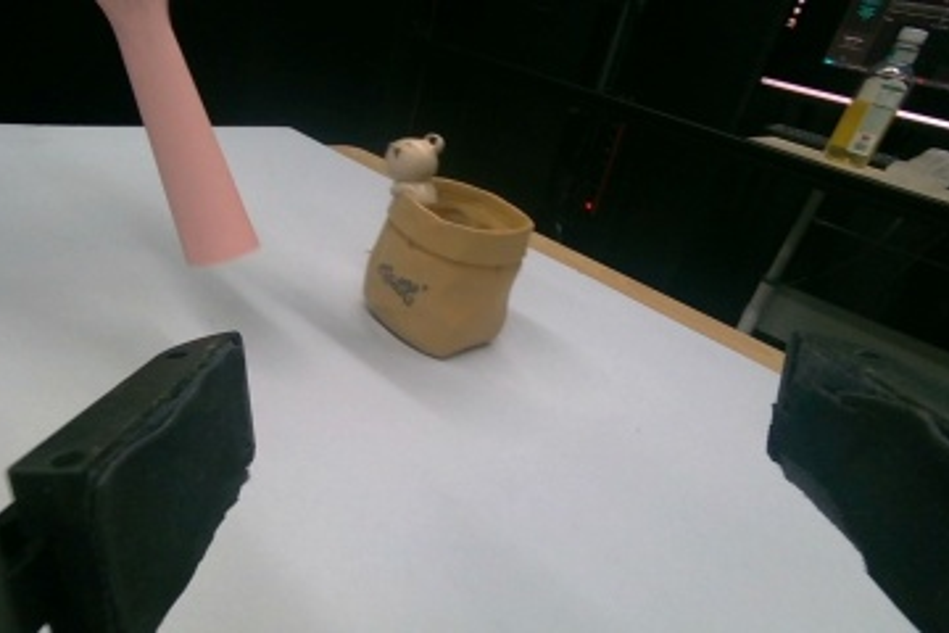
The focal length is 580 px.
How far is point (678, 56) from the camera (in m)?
1.549
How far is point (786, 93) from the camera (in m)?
1.450
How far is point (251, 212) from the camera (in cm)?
42.9
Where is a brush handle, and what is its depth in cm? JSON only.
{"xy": [217, 236], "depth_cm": 23.7}
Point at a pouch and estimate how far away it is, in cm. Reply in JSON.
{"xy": [449, 246], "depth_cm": 28.1}
